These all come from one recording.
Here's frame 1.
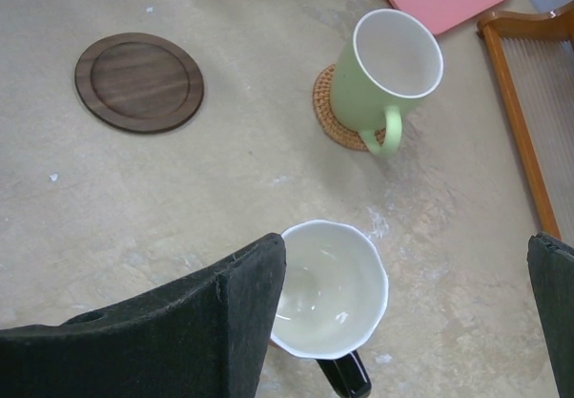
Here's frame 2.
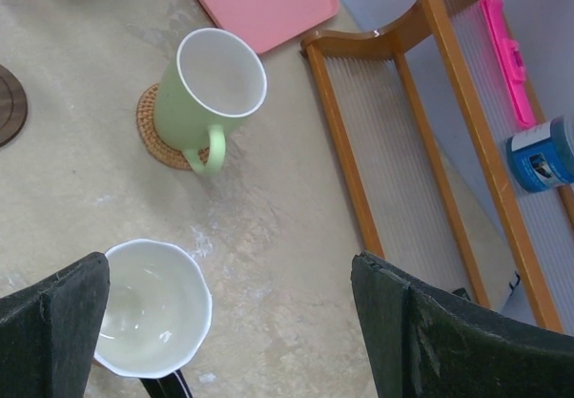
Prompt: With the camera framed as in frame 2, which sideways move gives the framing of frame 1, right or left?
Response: left

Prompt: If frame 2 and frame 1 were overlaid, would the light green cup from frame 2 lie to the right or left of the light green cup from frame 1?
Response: left

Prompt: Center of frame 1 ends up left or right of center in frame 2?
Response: left

